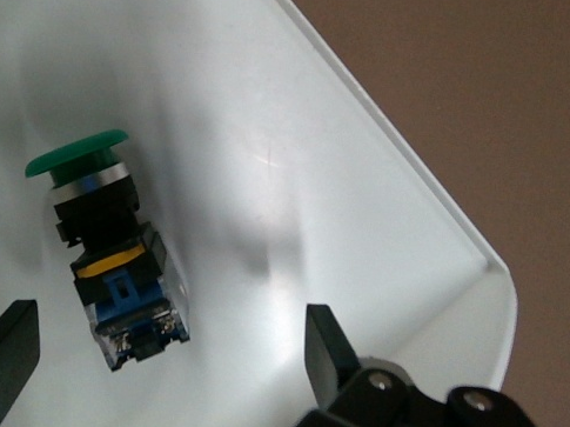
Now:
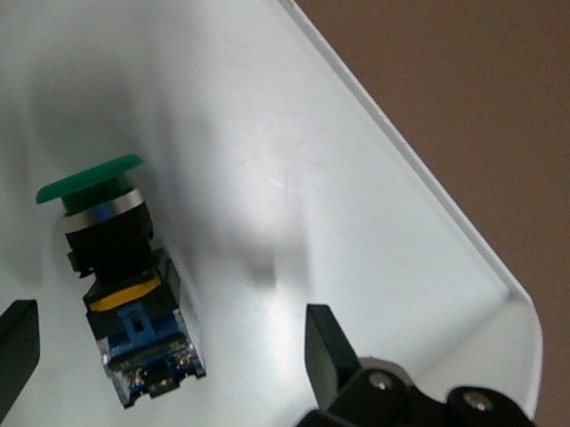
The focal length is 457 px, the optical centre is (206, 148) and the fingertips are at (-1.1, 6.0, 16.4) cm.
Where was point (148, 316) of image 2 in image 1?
[132, 283]
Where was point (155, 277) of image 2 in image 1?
[139, 244]
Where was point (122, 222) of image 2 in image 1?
[108, 193]
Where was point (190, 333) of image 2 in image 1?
[174, 299]
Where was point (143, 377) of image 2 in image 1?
[130, 341]
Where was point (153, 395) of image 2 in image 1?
[139, 359]
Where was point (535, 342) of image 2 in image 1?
[510, 307]
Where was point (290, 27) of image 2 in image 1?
[272, 6]
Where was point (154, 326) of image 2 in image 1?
[139, 292]
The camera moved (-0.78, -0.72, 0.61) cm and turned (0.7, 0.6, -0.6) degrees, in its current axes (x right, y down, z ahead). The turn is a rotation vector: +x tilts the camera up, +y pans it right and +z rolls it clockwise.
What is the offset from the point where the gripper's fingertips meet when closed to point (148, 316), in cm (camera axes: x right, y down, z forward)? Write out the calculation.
Same point in image 1: (132, 283)
Lens distortion: small
Without the rotation = (132, 283) rotated by (-0.7, -0.6, 0.6) degrees = (125, 289)
Parallax in y = 289 - 316 = -27 px
Pixels from centre = 289 - 148 = 141 px
Depth = (focal length * move down - pixels from centre * move ahead) / parallax = (457 * (-0.72) - 141 * 0.61) / (-27) = (-329.04 - 86.01) / (-27) = -415.05 / (-27) = 15.4 cm
Right of the camera = (x - centre x) * depth / focal length = (148 - 206) * 15.4 / 457 = -2.0 cm
Down from the camera = (y - centre y) * depth / focal length = (316 - 148) * 15.4 / 457 = 5.7 cm
Offset = (right, down, depth) - fingertips = (-2.0, 5.7, 15.4) - (-1.1, 6.0, 16.4) = (-0.9, -0.3, -1.0) cm
Is that point where the fingertips would close? yes
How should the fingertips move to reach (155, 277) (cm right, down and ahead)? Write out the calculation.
Same point in image 1: (139, 244)
Lens distortion: small
Without the rotation = (139, 244) rotated by (-0.7, -0.6, 0.6) degrees = (133, 249)
Parallax in y = 249 - 277 = -28 px
Pixels from centre = 249 - 148 = 101 px
Depth = (focal length * move down - pixels from centre * move ahead) / parallax = (457 * (-0.72) - 101 * 0.61) / (-28) = (-329.04 - 61.61) / (-28) = -390.65 / (-28) = 14.0 cm
Right of the camera = (x - centre x) * depth / focal length = (155 - 206) * 14.0 / 457 = -1.6 cm
Down from the camera = (y - centre y) * depth / focal length = (277 - 148) * 14.0 / 457 = 4.0 cm
Offset = (right, down, depth) - fingertips = (-1.6, 4.0, 14.0) - (-1.1, 6.0, 16.4) = (-0.5, -2.0, -2.4) cm
Is that point where the fingertips would close? no
